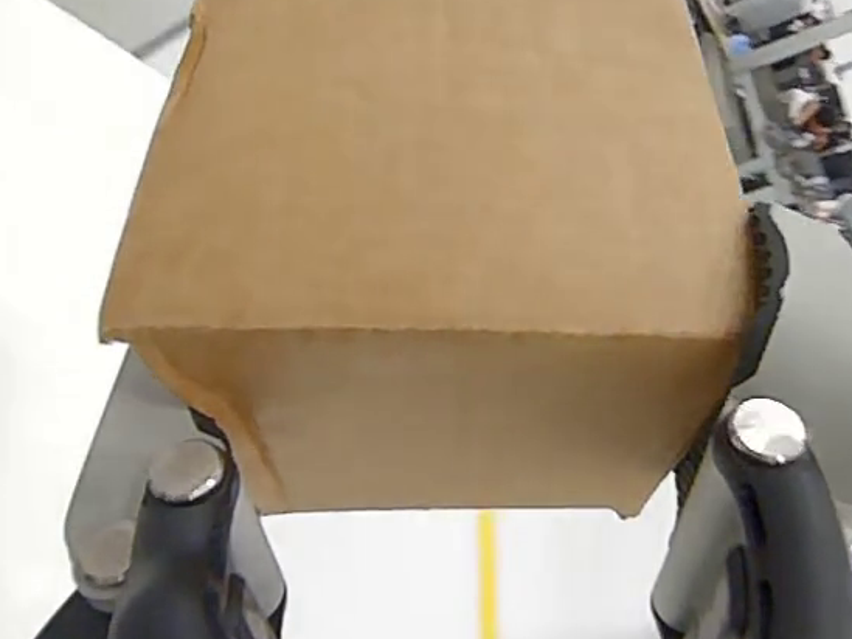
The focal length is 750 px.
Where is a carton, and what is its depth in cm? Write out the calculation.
Position in the image: (432, 208)
Endpoints: (131, 210), (749, 261)
Size in pixels = √((749 - 131)² + (261 - 210)²) = 620 px
Real size ≈ 7.9 cm
Depth = focal length · real size / size in pixels = 750 · 7.9 / 620 = 9.6 cm
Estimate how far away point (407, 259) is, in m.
0.09
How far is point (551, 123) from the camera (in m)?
0.11
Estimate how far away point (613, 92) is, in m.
0.11
